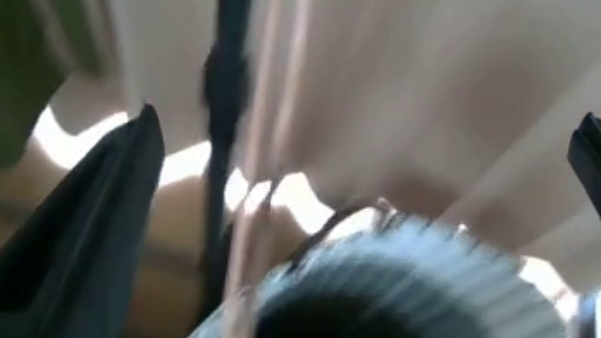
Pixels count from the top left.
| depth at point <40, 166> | 1072 mm. |
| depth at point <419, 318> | 943 mm. |
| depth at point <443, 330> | 909 mm. |
